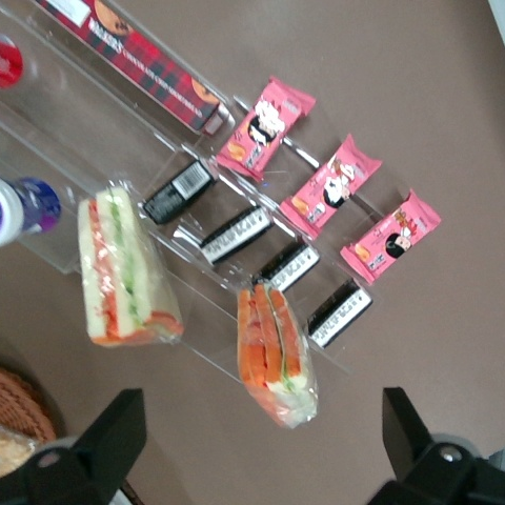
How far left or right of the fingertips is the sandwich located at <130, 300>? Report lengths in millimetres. left by 110 millimetres
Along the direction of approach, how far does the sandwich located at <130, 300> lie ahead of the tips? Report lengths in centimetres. 14.3 centimetres
